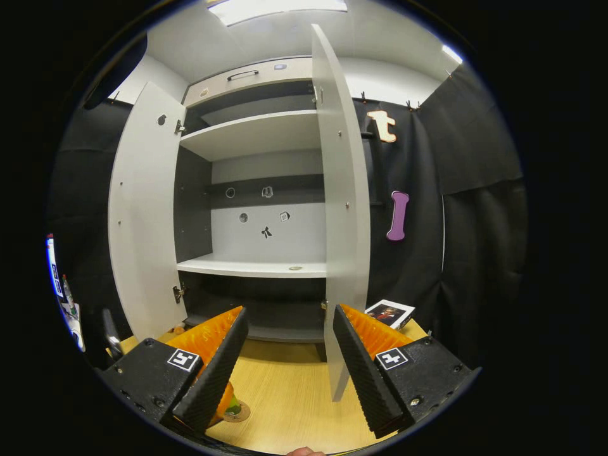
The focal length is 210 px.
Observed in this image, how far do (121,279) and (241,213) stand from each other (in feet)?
1.76

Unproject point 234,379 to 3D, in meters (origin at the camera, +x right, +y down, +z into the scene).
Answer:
(-0.177, 0.466, 0.366)

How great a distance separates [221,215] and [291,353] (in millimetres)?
659

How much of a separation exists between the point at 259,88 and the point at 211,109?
22.3 cm

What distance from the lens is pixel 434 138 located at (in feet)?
3.70

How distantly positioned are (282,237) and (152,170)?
0.53 meters

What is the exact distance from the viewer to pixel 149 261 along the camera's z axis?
440 mm

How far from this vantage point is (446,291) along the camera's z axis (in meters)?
1.09

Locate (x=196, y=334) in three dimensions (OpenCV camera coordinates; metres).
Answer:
(-0.064, 0.074, 0.093)

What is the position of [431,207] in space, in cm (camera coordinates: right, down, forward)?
(84.7, -15.7, 112.4)

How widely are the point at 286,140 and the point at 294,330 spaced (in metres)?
0.69

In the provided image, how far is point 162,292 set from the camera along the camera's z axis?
47.0 centimetres

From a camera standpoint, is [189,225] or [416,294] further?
[416,294]

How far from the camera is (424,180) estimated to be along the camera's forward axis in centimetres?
110.9

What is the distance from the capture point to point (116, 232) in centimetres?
32.1

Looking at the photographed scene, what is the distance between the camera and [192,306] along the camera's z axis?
61.2 cm

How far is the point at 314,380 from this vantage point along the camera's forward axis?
1.233ft

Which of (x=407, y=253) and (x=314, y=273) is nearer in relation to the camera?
(x=314, y=273)

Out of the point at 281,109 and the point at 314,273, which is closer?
the point at 314,273

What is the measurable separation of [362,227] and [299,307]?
1.994 feet

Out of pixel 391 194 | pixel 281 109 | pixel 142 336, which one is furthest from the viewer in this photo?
pixel 391 194

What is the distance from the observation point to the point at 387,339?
92mm

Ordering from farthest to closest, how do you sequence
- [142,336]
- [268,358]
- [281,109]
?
[281,109]
[268,358]
[142,336]
